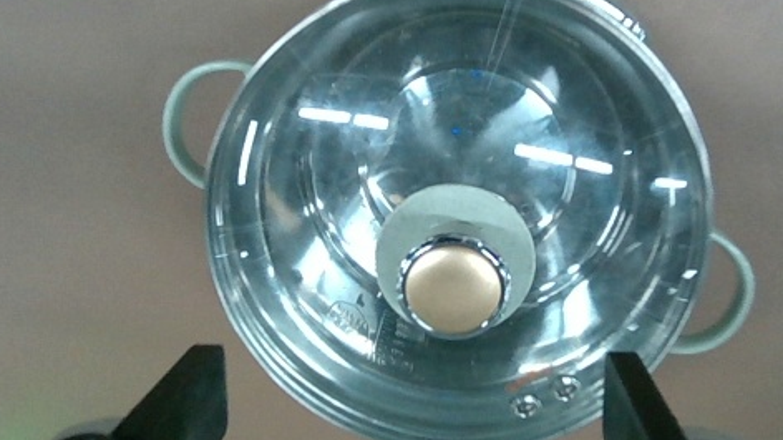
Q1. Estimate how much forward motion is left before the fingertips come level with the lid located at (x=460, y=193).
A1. approx. 10.7 centimetres

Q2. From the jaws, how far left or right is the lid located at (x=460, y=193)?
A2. 1.2 centimetres to the right

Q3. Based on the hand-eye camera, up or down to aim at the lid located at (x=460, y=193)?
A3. up

